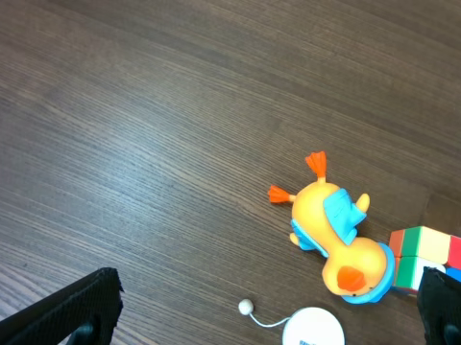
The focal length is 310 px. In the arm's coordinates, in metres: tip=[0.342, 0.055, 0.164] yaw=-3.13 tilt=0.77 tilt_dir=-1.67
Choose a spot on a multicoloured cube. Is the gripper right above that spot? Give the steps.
Multicoloured cube: pixel (425, 248)
Where the gripper would land: (245, 276)
Offset right in the image ~ 0.135 m
Offset up in the image ~ 0.022 m
Image right, in the arm's axes = (cos(yaw), sin(yaw)) = (cos(-3.13), sin(-3.13)) = (-1.000, -0.012)
Image up, in the arm's axes = (-sin(yaw), cos(yaw)) = (0.012, -1.000)
Move = offset right * image right + offset up * image up = 0.135 * (-1.000, -0.012) + 0.022 * (0.012, -1.000) = (-0.135, -0.024) m
Goal = tip + move = (0.342, 0.055) + (-0.135, -0.024) = (0.207, 0.031) m
Distance to move = sqrt((-0.135)**2 + (-0.024)**2) = 0.137 m
Lined up (within 0.02 m)? 0.137 >= 0.02, so no
